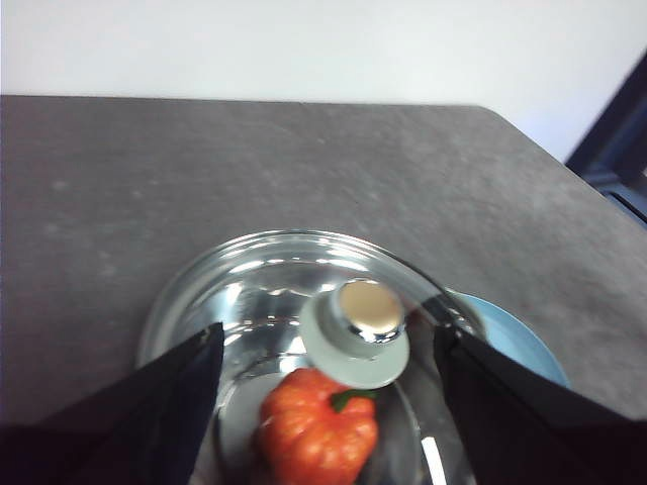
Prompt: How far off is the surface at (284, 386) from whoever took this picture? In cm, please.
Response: 30.7 centimetres

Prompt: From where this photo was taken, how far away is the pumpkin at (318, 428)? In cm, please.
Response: 28.3 centimetres

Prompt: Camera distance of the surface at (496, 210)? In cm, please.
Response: 79.2 centimetres

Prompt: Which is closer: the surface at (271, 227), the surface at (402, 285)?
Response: the surface at (402, 285)

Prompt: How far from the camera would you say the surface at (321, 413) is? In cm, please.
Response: 28.9 centimetres

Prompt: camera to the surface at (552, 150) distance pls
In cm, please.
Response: 143.2 centimetres

